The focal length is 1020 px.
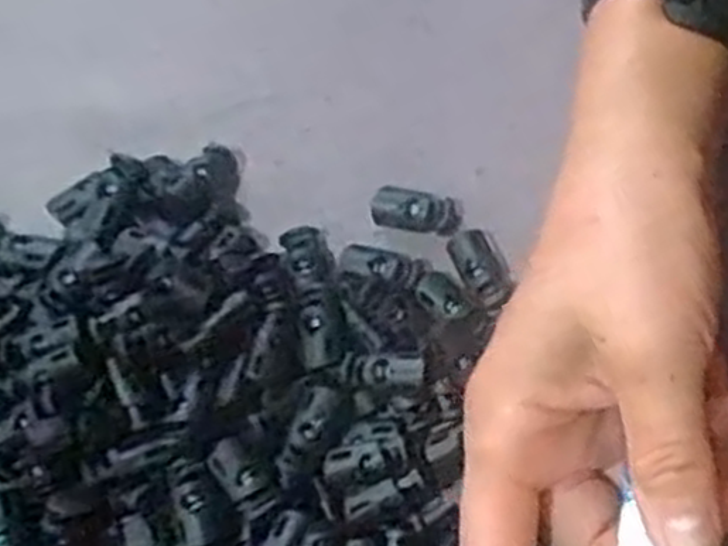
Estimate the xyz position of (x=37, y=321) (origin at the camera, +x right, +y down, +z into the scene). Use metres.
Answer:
(-0.101, 0.014, 0.376)

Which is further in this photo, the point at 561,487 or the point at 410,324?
the point at 410,324

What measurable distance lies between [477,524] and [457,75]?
16.9cm

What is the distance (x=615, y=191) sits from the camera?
0.870ft

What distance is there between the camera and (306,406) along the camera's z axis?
0.35 metres

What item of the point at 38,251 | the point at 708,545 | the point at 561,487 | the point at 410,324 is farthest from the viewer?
the point at 38,251

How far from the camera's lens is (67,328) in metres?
0.37

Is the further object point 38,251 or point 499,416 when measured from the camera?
point 38,251

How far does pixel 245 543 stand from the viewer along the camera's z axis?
34.3 cm

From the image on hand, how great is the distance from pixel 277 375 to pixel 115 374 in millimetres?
49

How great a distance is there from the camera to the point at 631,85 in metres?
0.28

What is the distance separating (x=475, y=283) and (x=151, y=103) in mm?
140

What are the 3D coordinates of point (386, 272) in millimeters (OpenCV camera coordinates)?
(9, -1, 359)

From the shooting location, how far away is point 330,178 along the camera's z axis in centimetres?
37.6

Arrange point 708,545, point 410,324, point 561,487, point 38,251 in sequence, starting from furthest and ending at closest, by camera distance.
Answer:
1. point 38,251
2. point 410,324
3. point 561,487
4. point 708,545

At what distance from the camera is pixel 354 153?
1.233 ft

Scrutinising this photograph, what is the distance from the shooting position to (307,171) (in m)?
0.38

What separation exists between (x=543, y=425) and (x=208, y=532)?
0.13 m

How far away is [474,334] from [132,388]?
0.11m

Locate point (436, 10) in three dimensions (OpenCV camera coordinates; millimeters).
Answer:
(26, -98, 379)

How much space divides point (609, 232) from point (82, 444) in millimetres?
185

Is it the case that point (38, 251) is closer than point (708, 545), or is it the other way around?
point (708, 545)

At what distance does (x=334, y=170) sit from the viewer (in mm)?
376
